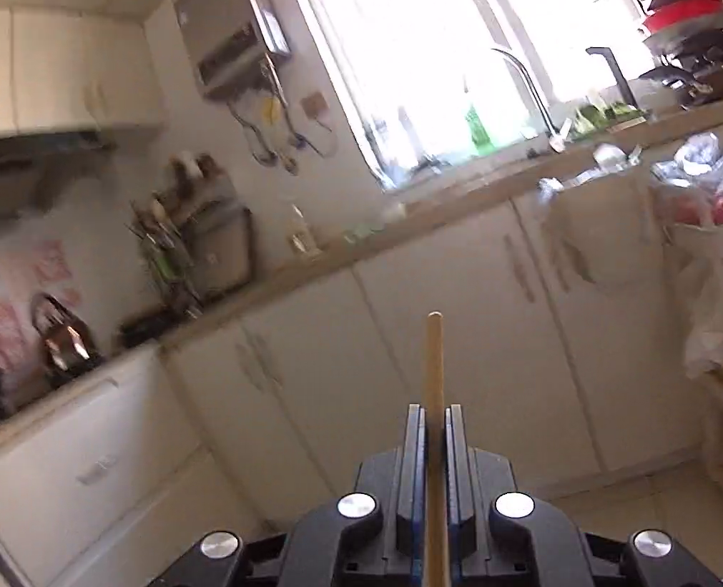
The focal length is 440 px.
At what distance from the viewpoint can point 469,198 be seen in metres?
0.837

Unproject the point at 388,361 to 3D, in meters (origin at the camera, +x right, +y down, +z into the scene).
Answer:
(0.061, 0.156, 1.007)

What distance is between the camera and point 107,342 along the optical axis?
1.617 metres

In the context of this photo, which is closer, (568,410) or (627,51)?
(568,410)

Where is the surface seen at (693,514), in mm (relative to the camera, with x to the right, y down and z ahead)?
(668, 462, 632)

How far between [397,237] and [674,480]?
0.848 metres

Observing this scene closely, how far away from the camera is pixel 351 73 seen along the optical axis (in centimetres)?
148.1

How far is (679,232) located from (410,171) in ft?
3.335

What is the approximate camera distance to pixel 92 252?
1.688 m

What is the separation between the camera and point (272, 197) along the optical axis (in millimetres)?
1619

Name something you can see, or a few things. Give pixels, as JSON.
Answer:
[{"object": "wooden chopstick", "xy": [434, 363]}]

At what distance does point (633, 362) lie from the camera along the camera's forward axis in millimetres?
769

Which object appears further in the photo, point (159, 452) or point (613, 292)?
point (159, 452)

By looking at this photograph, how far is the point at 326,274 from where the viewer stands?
1012 mm

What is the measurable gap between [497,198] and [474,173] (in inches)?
21.61

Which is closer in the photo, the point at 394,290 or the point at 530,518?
the point at 530,518

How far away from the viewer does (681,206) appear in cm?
51.4

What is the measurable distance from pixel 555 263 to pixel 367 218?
0.809m
